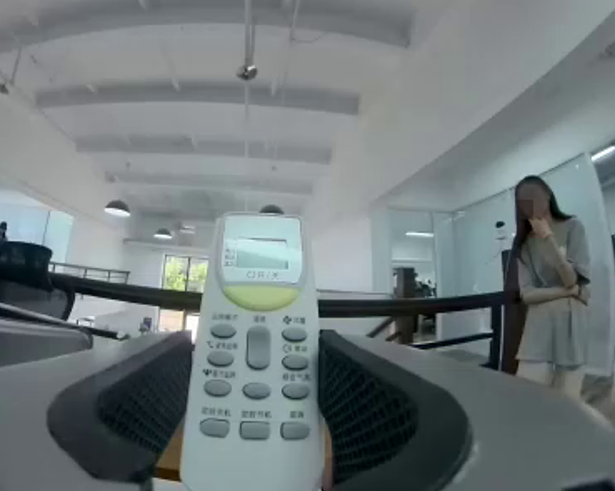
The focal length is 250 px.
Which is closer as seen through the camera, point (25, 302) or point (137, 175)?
point (25, 302)

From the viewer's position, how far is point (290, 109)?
3.563 m

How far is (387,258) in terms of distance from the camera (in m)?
4.035

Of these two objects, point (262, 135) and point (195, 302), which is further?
point (262, 135)

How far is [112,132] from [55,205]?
2158mm

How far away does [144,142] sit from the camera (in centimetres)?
409.9

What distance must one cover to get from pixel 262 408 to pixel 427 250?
4879mm

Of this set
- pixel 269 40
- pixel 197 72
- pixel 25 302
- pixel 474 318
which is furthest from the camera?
pixel 474 318

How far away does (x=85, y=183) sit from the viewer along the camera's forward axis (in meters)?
4.305

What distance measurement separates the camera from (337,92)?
338.1 cm

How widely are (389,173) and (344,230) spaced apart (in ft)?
6.868

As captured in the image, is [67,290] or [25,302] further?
[67,290]

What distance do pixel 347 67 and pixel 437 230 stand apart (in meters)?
3.089

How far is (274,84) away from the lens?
307.6 centimetres

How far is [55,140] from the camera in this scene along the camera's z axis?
3.226 m

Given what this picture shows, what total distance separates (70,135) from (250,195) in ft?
14.607

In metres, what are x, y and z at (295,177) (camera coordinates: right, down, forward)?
(-0.244, -1.582, 5.766)

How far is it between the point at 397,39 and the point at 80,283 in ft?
11.239

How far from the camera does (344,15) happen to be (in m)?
2.075

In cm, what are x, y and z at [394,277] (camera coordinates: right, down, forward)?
(135.9, 50.4, 403.0)

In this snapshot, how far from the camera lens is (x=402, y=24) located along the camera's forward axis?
7.085 feet

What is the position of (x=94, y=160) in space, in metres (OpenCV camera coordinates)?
(-4.814, -1.861, 4.280)

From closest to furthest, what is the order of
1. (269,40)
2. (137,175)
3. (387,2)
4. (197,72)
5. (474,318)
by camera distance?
(387,2)
(269,40)
(197,72)
(474,318)
(137,175)
